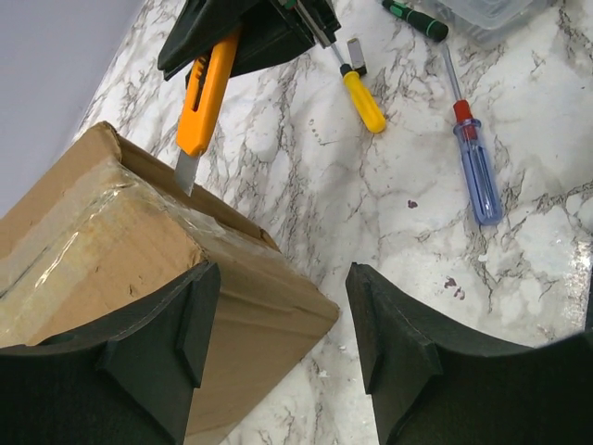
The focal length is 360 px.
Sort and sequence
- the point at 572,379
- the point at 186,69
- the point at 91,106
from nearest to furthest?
the point at 572,379, the point at 186,69, the point at 91,106

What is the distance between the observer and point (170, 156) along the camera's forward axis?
0.489 meters

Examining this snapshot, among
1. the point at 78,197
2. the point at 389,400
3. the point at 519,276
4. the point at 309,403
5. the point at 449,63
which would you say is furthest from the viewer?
the point at 449,63

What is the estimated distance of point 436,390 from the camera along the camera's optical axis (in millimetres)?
62

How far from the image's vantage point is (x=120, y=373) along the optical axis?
7.0cm

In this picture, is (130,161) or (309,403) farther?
(309,403)

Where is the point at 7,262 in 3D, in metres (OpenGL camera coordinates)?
(-0.147, -0.018, -0.181)

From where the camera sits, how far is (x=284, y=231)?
379mm

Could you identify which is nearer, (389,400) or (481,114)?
(389,400)

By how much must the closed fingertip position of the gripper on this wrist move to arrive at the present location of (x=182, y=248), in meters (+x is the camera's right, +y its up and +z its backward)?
(-0.042, 0.010, -0.003)

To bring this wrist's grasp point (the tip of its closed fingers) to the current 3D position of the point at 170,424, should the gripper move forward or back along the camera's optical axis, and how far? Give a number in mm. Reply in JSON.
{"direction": "back", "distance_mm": 54}

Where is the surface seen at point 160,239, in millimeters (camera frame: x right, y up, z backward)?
(-60, -5, -156)

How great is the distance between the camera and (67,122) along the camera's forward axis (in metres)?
0.604

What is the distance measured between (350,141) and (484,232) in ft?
0.531

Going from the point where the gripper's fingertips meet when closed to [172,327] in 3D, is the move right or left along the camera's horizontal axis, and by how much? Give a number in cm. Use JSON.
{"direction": "left", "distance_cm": 2.8}

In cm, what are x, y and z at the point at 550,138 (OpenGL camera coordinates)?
(21.7, 7.6, -31.0)

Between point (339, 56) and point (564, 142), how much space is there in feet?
0.835

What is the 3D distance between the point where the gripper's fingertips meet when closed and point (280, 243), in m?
0.228

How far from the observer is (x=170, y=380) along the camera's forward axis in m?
0.096

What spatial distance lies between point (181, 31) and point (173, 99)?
0.345 m

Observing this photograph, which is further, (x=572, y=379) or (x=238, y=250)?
(x=238, y=250)

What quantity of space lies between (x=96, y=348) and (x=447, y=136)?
0.351 meters

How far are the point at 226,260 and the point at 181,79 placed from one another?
463 mm

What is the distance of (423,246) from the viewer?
320 millimetres

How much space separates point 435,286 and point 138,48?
618 millimetres

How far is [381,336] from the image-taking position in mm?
101

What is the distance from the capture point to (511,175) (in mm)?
312
